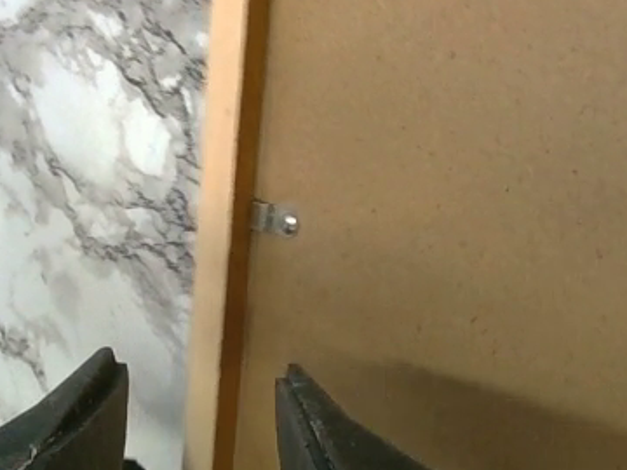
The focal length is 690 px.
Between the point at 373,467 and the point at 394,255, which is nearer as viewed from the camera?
the point at 373,467

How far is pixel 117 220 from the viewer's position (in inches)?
10.25

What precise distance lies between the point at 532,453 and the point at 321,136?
0.087 metres

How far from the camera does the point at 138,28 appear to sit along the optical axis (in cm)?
24.5

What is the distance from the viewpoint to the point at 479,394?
148mm

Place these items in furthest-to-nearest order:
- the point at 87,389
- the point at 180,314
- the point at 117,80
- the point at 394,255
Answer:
the point at 117,80
the point at 180,314
the point at 394,255
the point at 87,389

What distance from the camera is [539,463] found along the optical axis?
5.51 inches

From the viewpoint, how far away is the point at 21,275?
1.064ft

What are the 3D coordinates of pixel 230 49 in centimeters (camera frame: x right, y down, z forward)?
(-2.2, -4.9, 18.6)

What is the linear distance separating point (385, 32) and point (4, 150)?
242 millimetres

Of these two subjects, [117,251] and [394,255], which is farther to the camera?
[117,251]

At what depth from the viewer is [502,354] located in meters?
0.145

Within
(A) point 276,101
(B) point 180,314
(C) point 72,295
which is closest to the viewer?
(A) point 276,101

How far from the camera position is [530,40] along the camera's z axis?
0.456 feet

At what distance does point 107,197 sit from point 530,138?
0.576 feet

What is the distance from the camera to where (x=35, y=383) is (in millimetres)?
322

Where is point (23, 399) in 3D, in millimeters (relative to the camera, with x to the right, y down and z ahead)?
(-150, 85, 333)

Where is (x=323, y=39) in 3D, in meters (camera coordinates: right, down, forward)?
(0.002, -0.048, 0.173)

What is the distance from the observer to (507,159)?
0.468ft

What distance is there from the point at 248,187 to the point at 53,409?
0.314 ft

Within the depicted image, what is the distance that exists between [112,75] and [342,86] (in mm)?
125
